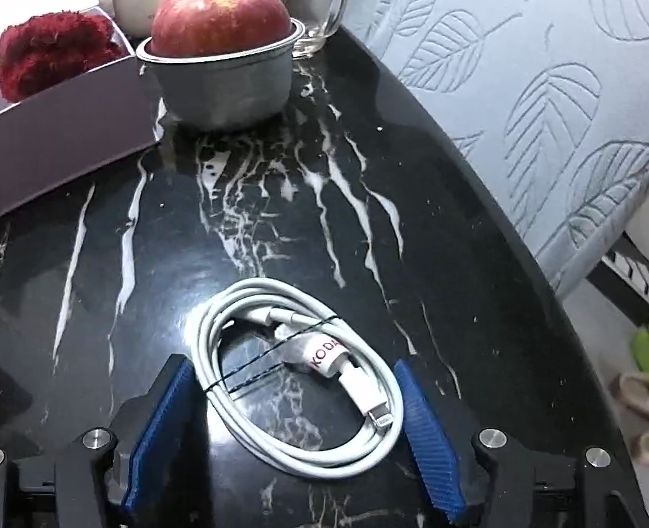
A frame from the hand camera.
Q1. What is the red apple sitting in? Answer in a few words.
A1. A grey metal bowl.

Q2. Depth estimate for the spot at pixel column 238, row 328, please. Answer in a sentence.
A2. In this image, the depth of the spot at pixel column 238, row 328 is roughly 13.3 cm.

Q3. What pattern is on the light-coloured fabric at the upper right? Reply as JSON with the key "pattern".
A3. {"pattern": "leaves"}

Q4. What's the distance from my viewpoint to the grey metal bowl at column 228, row 89? Answer in a sentence.
A4. The grey metal bowl at column 228, row 89 has a depth from the camera of 17.4 cm.

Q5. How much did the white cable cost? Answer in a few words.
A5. Can't tell from the photo.

